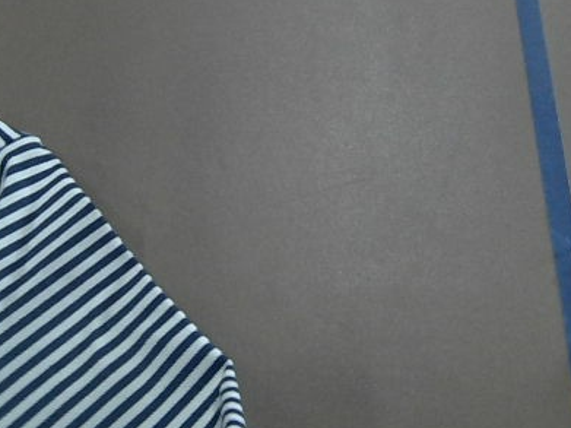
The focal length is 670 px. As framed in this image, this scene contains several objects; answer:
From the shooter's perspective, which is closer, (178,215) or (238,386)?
(238,386)

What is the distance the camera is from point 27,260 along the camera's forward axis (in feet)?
0.757

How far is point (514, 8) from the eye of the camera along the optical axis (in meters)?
0.301

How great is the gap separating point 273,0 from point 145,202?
110 mm

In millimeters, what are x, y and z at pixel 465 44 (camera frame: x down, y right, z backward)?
(-73, 77, -291)

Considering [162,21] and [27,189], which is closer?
[27,189]

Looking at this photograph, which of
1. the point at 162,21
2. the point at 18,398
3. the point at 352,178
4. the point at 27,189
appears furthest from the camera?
the point at 162,21

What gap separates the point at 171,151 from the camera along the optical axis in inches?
10.33

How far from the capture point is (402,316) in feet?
0.797

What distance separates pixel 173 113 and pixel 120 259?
67mm

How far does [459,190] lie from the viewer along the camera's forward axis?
0.264 metres

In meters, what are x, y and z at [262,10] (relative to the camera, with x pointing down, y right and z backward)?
(-0.089, -0.010, -0.292)

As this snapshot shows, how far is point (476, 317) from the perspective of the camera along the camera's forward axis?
9.64 inches

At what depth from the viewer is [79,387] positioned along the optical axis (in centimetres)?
21.8

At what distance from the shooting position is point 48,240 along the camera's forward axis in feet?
0.769

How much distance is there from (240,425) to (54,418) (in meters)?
0.060

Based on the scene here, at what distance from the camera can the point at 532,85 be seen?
285 mm

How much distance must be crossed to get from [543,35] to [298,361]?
0.177 metres

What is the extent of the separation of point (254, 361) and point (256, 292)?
0.024 metres

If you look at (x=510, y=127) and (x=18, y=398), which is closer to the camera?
(x=18, y=398)

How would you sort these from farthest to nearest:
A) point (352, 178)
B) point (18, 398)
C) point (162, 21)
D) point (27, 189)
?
point (162, 21) > point (352, 178) > point (27, 189) > point (18, 398)

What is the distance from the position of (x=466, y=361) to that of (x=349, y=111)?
105mm

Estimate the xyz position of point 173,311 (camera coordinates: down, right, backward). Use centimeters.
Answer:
(3.3, -3.8, -22.9)
